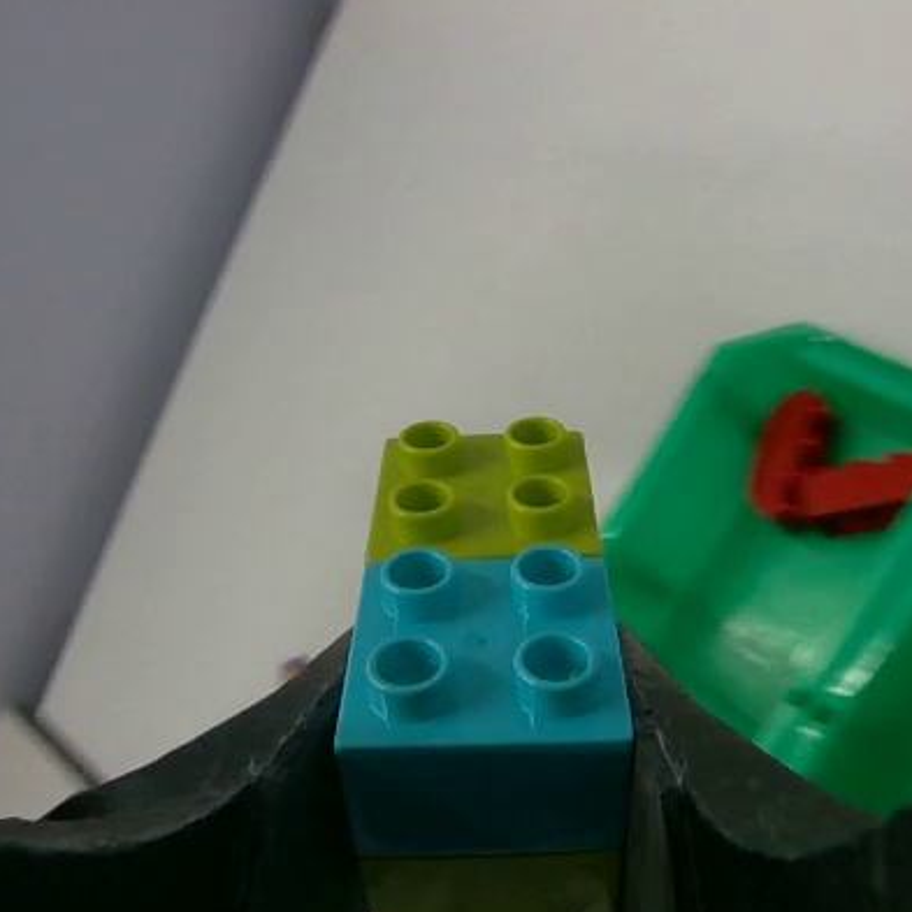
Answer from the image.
(1) What width must the gripper clear to close on the cyan lego at (488, 729)? (in millimetres) Tell me briefly.
Solution: The true width of the cyan lego at (488, 729) is 32mm.
(2) How much distance lies between the yellow-green brick at (502, 495) and the green tray at (838, 648), point to point? (in millimetres) Tell me briefly.
Solution: From the yellow-green brick at (502, 495) to the green tray at (838, 648) it is 232mm.
(3) Depth reading at the yellow-green brick at (502, 495)? (in millimetres) Tell me briefly.
Solution: Seen from the camera, the yellow-green brick at (502, 495) lies at a depth of 131mm.
(4) Range to the cyan lego at (488, 729)? (in millimetres) Tell me briefly.
Solution: In this image, the depth of the cyan lego at (488, 729) is roughly 96mm.
(5) Tell me how far into the scene the green tray at (838, 648) sits, measured from the camera. (in millimetres) Tell me briefly.
Solution: The z-distance from the camera to the green tray at (838, 648) is 327mm.
